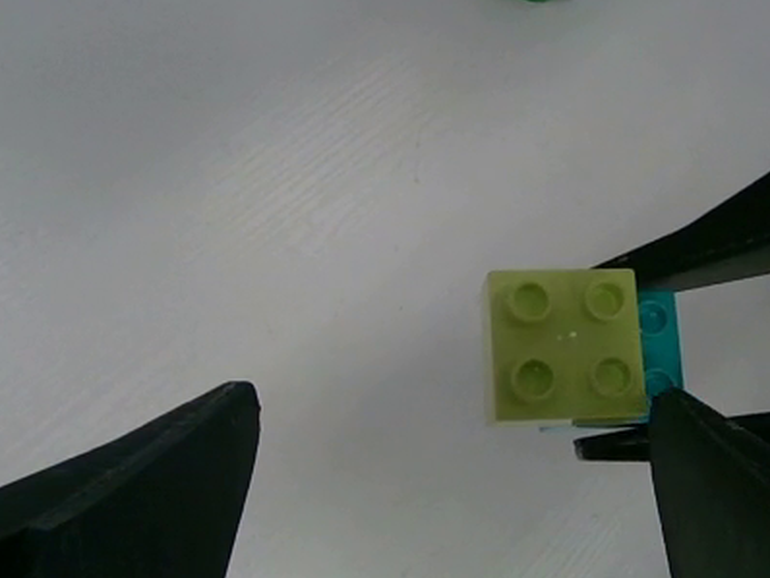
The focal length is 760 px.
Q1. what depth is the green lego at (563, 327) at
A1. 15.5 centimeters

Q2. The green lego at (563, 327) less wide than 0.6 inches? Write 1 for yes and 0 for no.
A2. 0

